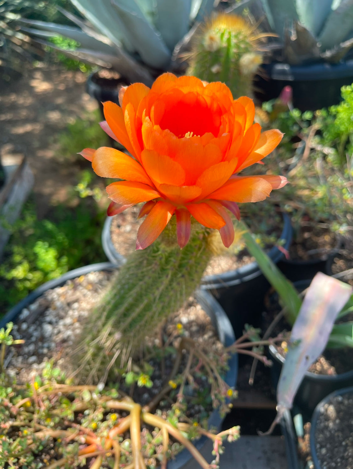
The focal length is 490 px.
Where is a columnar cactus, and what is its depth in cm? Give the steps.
Position in the image: (227, 53)
Edge pixels: (219, 14), (235, 97)
Span in the image = √((235 − 219)² + (97 − 14)²) = 85 px
True span ≈ 7.2 cm
Distance from the camera = focal length × true span / span in the image = 490 × 7.2 / 85 = 41.5 cm
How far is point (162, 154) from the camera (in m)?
0.234
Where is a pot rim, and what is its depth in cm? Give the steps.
Position in the image: (218, 278)
Edge pixels: (104, 251), (277, 261)
Span in the image = √((277 − 104)² + (261 − 251)²) = 173 px
True span ≈ 15.2 cm
Distance from the camera = focal length × true span / span in the image = 490 × 15.2 / 173 = 43.1 cm
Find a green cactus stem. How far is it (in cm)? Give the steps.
Position in the image: (141, 300)
Edge pixels: (79, 376), (203, 227)
Span in the image = √((203 − 79)² + (376 − 227)²) = 194 px
True span ≈ 12.4 cm
Distance from the camera = focal length × true span / span in the image = 490 × 12.4 / 194 = 31.3 cm
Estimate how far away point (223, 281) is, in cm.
41.8
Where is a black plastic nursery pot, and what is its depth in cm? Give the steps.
Position in the image: (228, 284)
Edge pixels: (104, 251), (267, 289)
Span in the image = √((267 − 104)² + (289 − 251)²) = 167 px
True span ≈ 15.1 cm
Distance from the camera = focal length × true span / span in the image = 490 × 15.1 / 167 = 44.3 cm
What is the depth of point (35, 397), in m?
0.306
